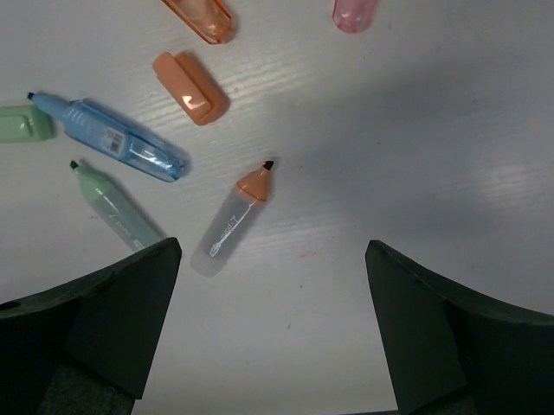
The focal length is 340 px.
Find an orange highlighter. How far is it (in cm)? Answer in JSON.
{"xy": [241, 207], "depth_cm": 24.2}
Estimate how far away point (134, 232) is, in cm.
24.9
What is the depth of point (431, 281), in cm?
9.7
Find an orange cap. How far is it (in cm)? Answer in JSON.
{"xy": [182, 73], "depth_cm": 19.8}
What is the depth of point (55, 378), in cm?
7.1
